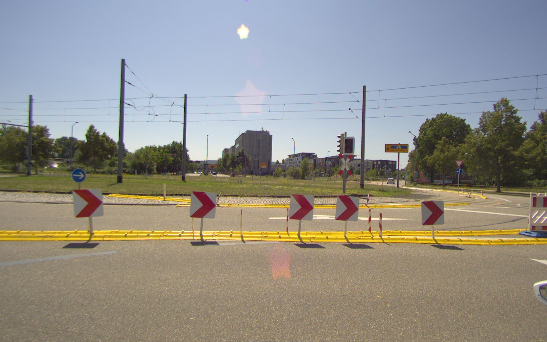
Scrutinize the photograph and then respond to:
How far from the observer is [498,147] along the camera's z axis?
39686 millimetres

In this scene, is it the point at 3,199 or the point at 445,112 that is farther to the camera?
the point at 445,112

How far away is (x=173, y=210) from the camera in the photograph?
804cm

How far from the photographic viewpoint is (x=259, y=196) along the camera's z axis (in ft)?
37.9

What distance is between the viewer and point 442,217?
20.3ft

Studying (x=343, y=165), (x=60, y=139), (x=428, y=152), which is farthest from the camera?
(x=428, y=152)

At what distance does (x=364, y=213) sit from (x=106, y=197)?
5206 mm

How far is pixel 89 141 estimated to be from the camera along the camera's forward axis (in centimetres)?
5867

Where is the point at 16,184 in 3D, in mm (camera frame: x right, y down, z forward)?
(-11281, 497, 12221)

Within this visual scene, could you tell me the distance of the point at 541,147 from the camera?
33.5m

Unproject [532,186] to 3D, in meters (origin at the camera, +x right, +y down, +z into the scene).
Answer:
(43.52, 2.23, 47.45)

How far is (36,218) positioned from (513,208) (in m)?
16.9

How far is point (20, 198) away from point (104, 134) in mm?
58810

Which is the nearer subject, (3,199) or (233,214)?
(233,214)

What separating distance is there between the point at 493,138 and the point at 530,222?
39956 millimetres

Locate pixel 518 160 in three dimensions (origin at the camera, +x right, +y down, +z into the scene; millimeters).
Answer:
(32662, -1675, 37680)

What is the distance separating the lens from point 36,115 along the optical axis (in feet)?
104

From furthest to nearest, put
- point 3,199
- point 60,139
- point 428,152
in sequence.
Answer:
point 428,152 → point 60,139 → point 3,199

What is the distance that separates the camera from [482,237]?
6.19 m

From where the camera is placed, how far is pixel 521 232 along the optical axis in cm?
714

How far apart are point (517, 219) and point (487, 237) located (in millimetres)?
4427

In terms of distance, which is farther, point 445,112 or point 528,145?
point 445,112

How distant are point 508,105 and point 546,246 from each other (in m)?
47.1
